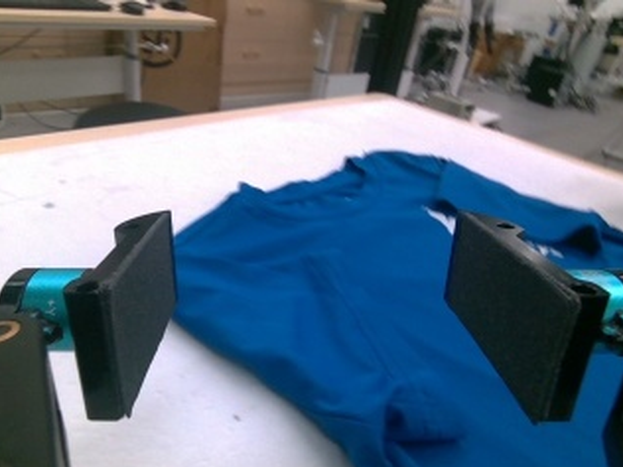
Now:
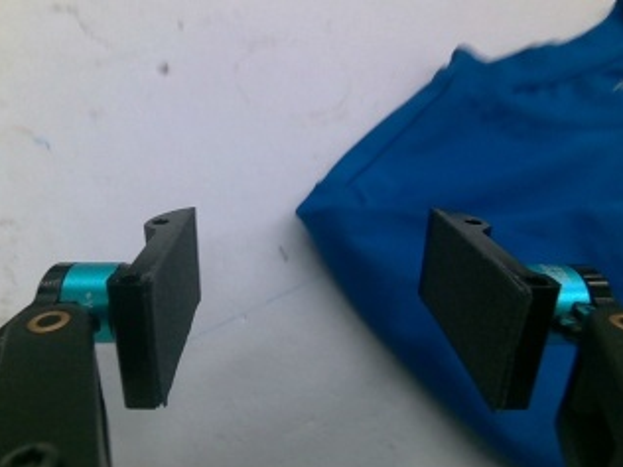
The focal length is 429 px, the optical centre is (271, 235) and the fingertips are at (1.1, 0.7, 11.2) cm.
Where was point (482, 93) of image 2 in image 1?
[254, 204]
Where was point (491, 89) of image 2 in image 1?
[259, 201]
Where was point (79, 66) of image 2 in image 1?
out of view
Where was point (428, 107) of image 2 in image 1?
[219, 212]
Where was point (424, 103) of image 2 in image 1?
[217, 210]
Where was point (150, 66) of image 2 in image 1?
[39, 204]
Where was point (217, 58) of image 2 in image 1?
[87, 198]
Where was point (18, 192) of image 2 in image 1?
out of view
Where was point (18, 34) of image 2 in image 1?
out of view
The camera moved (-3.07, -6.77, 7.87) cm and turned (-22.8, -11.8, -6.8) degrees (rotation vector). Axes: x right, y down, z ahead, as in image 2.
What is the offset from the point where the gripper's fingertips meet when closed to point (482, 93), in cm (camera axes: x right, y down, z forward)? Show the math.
Match in image 1: (254, 204)
Lens distortion: small
With the camera's turn undone = (254, 204) rotated by (22.8, 11.8, 6.8) degrees = (363, 18)
Disparity in x = 363 - 482 = -119 px
Pixels from centre = 363 - 271 = 92 px
Depth = (focal length × move right - pixels from centre × move ahead) / disparity = (429 × (-3.07) - 92 × 7.87) / (-119) = (-1317.03 - 724.04) / (-119) = -2041.07 / (-119) = 17.2 cm
Right of the camera = (x - centre x) × depth / focal length = (482 - 271) × 17.2 / 429 = 8.5 cm
Down from the camera = (y - centre y) × depth / focal length = (93 - 235) × 17.2 / 429 = -5.7 cm
From the fingertips = (right, down, depth) - fingertips = (8.5, -5.7, 17.2) - (1.1, 0.7, 11.2) = (7.4, -6.4, 6.0) cm
Would the fingertips close on that exact spot? no
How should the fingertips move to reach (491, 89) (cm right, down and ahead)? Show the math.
Match in image 1: (259, 201)
Lens distortion: small
With the camera's turn undone = (259, 201) rotated by (22.8, 11.8, 6.8) degrees = (369, 15)
Disparity in x = 369 - 491 = -122 px
Pixels from centre = 369 - 271 = 98 px
Depth = (focal length × move right - pixels from centre × move ahead) / disparity = (429 × (-3.07) - 98 × 7.87) / (-122) = (-1317.03 - 771.26) / (-122) = -2088.29 / (-122) = 17.1 cm
Right of the camera ≈ 8.9 cm
Down from the camera ≈ -5.9 cm
From the fingertips = (right, down, depth) - fingertips = (8.9, -5.9, 17.1) - (1.1, 0.7, 11.2) = (7.8, -6.6, 5.9) cm
Would the fingertips close on that exact spot? no
